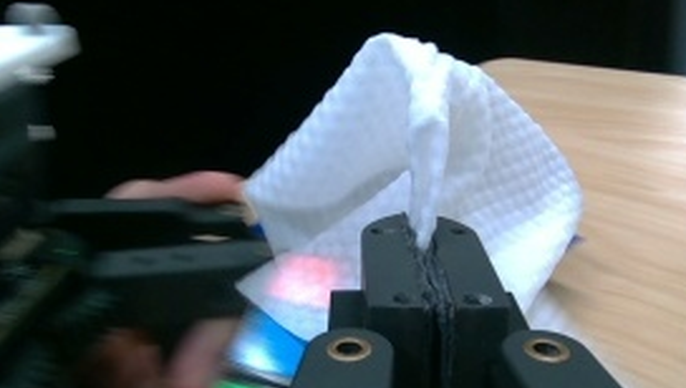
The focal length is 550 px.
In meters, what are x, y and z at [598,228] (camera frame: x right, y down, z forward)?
(0.157, 0.021, 0.326)

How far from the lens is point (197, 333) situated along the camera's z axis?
15.4cm

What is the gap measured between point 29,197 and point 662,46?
4.768 ft

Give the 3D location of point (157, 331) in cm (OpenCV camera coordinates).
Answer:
(-5.2, 3.9, 15.4)

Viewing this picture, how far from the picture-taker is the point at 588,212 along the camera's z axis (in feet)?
1.125

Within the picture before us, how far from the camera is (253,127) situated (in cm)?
105.7

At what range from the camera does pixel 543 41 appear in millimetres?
1397

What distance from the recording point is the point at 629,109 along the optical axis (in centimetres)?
45.4

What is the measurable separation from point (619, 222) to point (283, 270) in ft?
0.855

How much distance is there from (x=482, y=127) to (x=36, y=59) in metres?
0.094

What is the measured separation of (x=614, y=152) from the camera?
1.314 ft

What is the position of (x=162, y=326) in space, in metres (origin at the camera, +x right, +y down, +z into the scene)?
(-0.049, 0.037, 0.151)

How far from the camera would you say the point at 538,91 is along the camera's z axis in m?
0.534

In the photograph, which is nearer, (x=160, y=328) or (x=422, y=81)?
(x=422, y=81)

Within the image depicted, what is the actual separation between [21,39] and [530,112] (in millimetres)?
452

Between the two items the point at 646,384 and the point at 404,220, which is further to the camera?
the point at 646,384

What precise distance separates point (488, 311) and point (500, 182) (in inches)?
2.53

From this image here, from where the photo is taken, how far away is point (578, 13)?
1.320 m

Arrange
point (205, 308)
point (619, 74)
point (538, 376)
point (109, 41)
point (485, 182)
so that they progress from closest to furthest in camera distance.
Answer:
point (538, 376) → point (485, 182) → point (205, 308) → point (619, 74) → point (109, 41)

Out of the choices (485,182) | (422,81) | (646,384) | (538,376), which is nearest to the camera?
(538,376)

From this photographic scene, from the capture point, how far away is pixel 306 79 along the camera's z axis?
1.131 metres

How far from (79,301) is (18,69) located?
0.057 meters

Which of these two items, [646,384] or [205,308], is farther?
[646,384]
